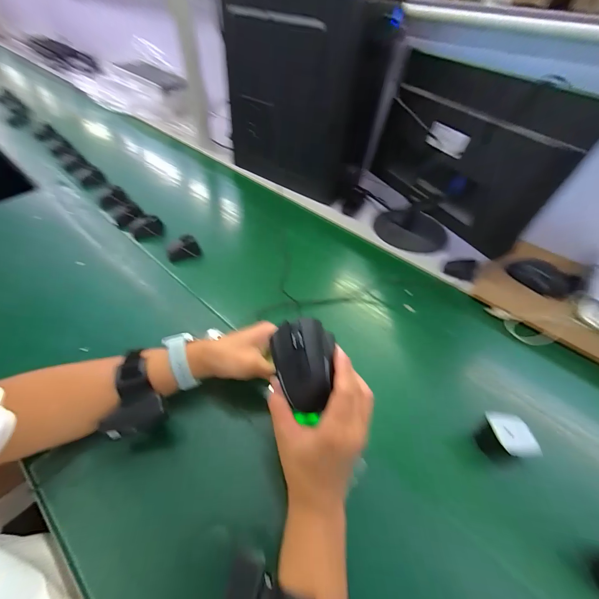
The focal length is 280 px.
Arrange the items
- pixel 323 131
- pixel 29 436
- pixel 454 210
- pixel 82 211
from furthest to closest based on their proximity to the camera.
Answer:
pixel 323 131, pixel 82 211, pixel 454 210, pixel 29 436

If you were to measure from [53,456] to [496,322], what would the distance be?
71.2 cm

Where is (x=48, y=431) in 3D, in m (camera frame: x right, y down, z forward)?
(-0.286, 0.150, 0.320)

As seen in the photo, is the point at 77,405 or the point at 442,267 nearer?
the point at 77,405

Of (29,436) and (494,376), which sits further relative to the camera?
(494,376)

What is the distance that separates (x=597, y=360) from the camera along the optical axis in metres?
0.476

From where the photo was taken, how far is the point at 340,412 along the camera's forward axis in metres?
0.271

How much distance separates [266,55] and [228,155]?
327 mm

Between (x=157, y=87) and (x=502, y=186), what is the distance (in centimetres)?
126.5

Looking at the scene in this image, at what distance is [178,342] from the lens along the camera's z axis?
0.367 meters

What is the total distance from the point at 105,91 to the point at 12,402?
4.846 ft

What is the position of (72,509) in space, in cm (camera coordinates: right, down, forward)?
(-25.2, 23.3, 31.1)

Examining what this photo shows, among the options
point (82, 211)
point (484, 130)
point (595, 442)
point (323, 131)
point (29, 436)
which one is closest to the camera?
point (29, 436)

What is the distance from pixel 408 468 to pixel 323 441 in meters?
0.333

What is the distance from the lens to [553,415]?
0.425 m

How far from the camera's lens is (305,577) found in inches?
9.66

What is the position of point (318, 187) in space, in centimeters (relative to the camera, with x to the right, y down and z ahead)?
(5.7, -32.7, 81.8)

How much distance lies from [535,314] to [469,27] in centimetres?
57.0

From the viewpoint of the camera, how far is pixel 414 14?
0.582 metres

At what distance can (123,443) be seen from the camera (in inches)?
14.31

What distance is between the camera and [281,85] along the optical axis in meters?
0.842

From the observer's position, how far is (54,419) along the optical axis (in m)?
0.324

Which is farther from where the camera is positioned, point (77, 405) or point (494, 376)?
point (494, 376)
